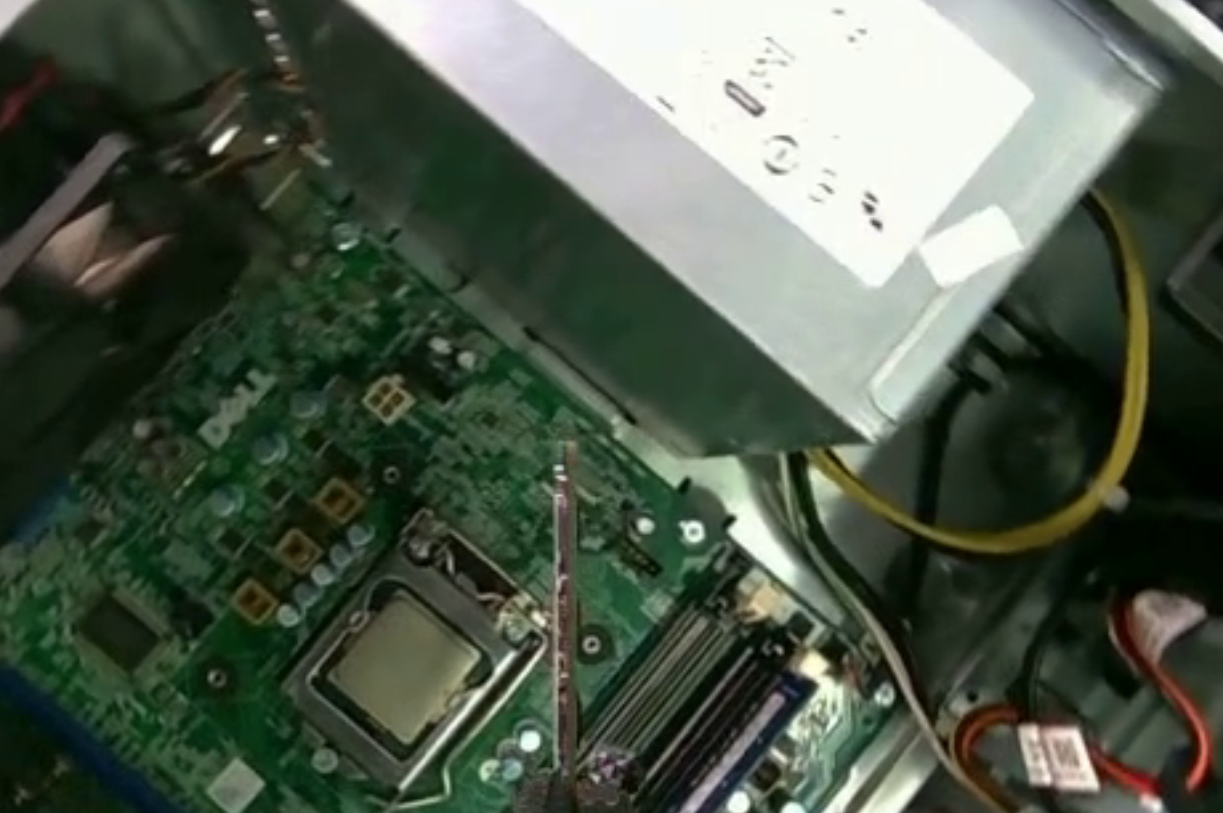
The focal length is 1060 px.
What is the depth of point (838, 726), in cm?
30.3
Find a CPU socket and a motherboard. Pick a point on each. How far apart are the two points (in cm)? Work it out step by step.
CPU socket: at (408, 668), depth ≈ 29.3 cm
Motherboard: at (240, 681), depth ≈ 29.7 cm
Gap in the image plane ≈ 4.8 cm
Depth gap = 29.7 − 29.3 = 0.4 cm
Straight-line distance = √(gap in the image plane² + depth gap²) = √(4.8² + 0.4²) = 4.8 cm
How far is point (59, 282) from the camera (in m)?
0.191
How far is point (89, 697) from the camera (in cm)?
29.5
